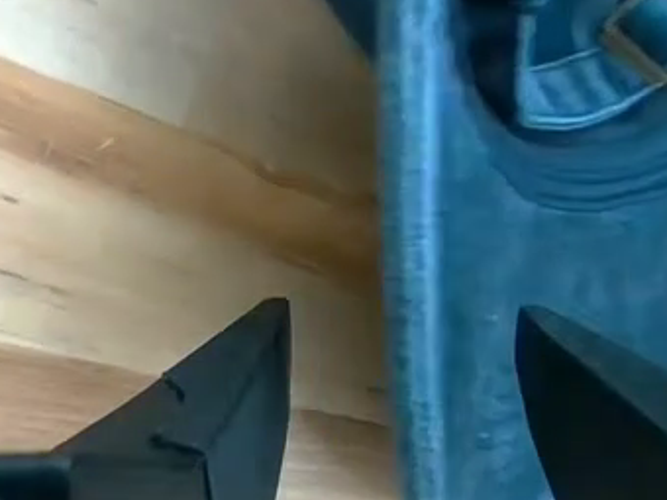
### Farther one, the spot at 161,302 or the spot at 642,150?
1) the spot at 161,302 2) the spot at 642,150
2

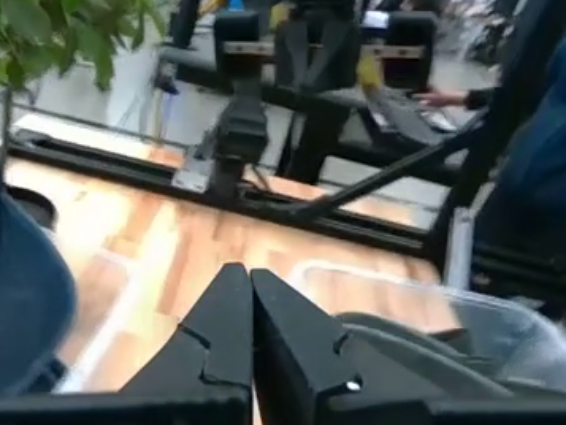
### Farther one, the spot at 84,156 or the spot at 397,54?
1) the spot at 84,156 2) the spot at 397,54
1

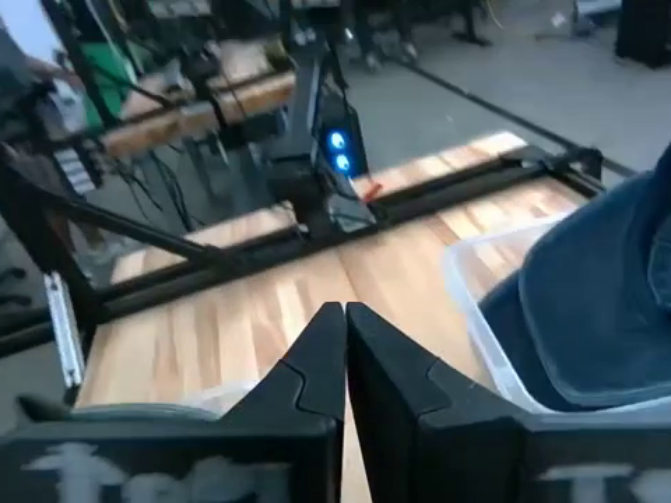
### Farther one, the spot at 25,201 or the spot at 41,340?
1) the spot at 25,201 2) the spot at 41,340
2

